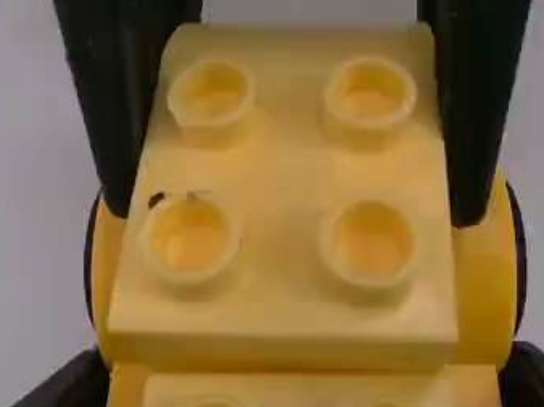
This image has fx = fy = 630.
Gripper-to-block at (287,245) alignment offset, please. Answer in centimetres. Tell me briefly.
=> 0.2 centimeters left and 3.8 centimeters up.
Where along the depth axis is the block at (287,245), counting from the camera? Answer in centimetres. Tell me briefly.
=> Roughly 6.1 centimeters.
